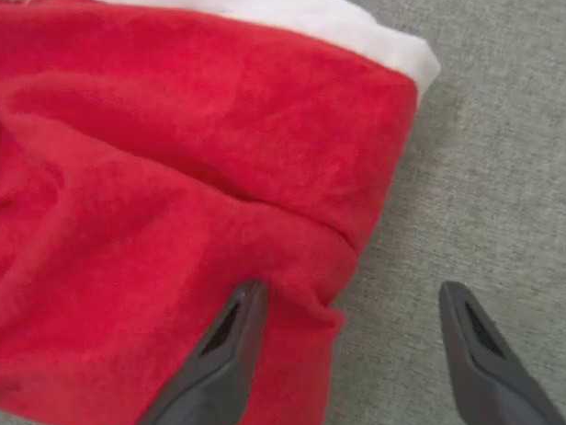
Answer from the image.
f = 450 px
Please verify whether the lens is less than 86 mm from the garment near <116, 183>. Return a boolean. False
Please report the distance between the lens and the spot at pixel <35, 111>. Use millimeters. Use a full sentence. From the lens, the spot at pixel <35, 111> is about 143 mm away.
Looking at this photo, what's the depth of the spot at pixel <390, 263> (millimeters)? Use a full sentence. The spot at pixel <390, 263> lies at roughly 143 mm from the camera.
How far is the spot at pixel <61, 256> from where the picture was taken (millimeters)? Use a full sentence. Relative to the camera, the spot at pixel <61, 256> sits at a depth of 134 mm.
